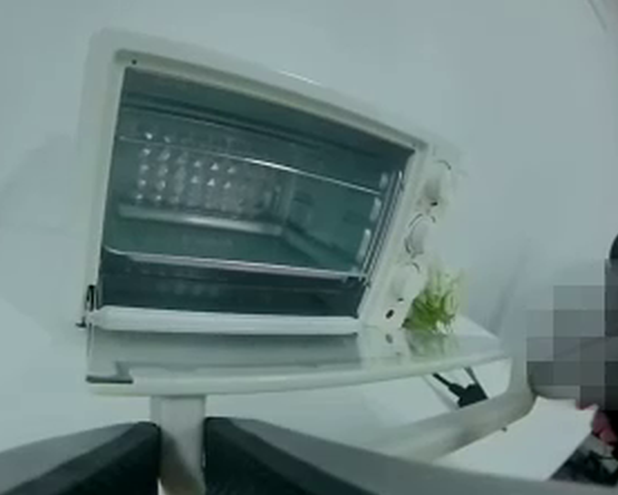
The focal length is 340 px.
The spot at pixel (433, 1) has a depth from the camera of 77.9 cm.
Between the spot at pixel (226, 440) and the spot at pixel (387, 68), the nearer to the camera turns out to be the spot at pixel (226, 440).
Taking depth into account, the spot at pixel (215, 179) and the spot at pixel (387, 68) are 50.9 cm apart.
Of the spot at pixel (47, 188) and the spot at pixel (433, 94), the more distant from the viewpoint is the spot at pixel (433, 94).
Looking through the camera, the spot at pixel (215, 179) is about 51.8 cm away.
